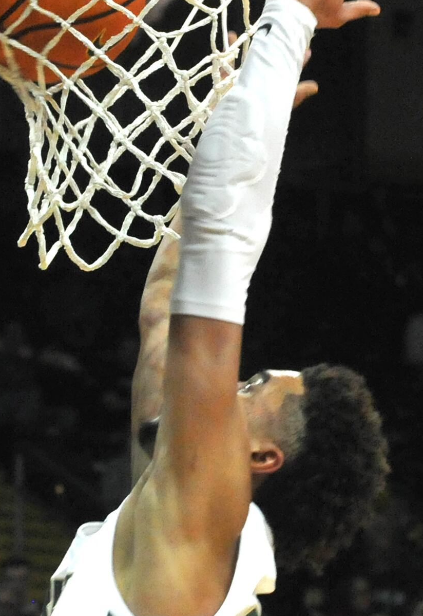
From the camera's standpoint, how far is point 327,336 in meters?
25.0

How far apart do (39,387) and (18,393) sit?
72 cm

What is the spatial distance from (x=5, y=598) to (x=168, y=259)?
9.82 metres

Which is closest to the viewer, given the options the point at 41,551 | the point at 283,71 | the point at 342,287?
the point at 283,71

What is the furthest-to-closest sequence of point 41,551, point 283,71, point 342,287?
point 342,287 > point 41,551 > point 283,71

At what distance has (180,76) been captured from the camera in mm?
5930

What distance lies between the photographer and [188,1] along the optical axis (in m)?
5.97

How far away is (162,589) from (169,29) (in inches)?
263

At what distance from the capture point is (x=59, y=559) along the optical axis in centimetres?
2169

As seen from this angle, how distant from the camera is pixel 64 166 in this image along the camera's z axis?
590 cm

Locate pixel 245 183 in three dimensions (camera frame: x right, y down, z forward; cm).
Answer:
(4, -15, 445)

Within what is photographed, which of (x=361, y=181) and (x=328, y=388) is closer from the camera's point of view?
(x=328, y=388)

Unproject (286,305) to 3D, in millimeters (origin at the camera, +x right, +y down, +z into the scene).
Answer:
(518, -14, 25266)

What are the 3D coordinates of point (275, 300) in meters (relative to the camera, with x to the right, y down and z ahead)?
(0.44, -0.05, 25.26)

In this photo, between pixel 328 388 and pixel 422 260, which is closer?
pixel 328 388

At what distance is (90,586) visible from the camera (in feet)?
15.4

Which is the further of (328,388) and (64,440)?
(64,440)

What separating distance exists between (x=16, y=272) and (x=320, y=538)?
762 inches

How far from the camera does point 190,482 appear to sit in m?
4.37

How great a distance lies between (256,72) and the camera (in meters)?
4.58

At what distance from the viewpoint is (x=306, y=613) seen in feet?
62.9

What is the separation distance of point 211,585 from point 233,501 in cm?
14

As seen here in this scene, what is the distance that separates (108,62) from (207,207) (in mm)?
1383
